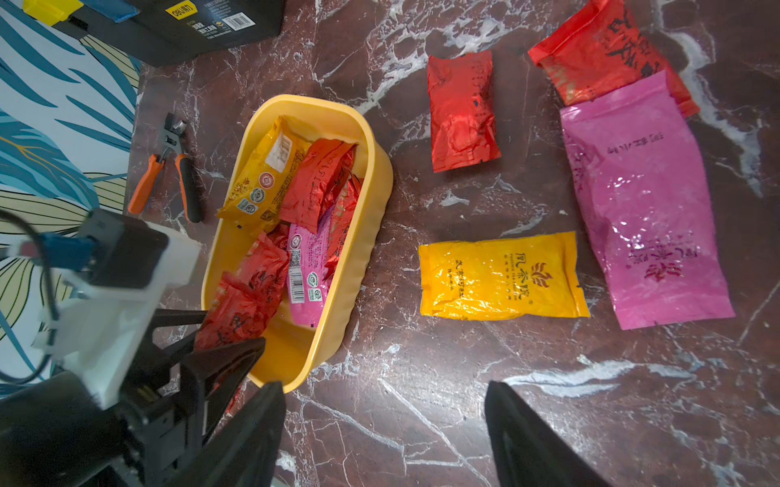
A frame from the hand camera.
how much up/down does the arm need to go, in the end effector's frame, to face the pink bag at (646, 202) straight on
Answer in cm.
Up 3.5cm
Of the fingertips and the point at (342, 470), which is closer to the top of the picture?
The fingertips
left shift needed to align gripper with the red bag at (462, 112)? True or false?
False
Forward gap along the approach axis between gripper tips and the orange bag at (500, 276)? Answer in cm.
About 10.1cm
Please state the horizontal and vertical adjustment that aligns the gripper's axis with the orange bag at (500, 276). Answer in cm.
Right 8.2cm; down 2.1cm
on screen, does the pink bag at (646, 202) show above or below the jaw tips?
Above
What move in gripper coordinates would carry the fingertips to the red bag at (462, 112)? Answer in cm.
Right 6.1cm; up 7.5cm; forward 17.5cm
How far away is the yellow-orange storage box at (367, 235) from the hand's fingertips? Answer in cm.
About 16.1cm
